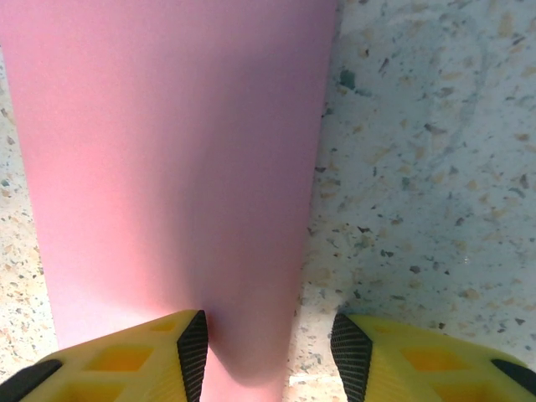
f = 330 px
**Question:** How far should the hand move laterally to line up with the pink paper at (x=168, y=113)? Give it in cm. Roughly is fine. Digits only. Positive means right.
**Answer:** -3

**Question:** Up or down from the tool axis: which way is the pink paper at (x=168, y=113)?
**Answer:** up

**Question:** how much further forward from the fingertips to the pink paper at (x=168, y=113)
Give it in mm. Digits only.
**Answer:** 15

